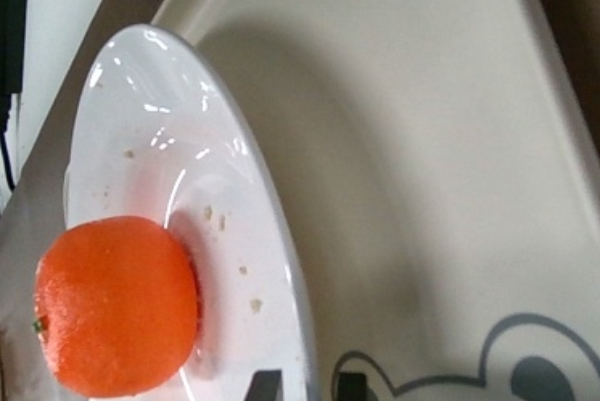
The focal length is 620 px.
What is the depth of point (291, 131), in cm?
20.9
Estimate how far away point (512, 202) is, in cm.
14.1
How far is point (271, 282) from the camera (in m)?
0.217
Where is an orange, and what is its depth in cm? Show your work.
Pixel: (116, 290)
Opposite edges: (102, 219), (131, 394)
Apparent size = √((131 - 102)² + (394 - 219)²) = 177 px
Actual size ≈ 7.1 cm
Distance from the camera = focal length × actual size / apparent size = 620 × 7.1 / 177 = 24.9 cm
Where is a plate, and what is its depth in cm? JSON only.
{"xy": [166, 153], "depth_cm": 25.1}
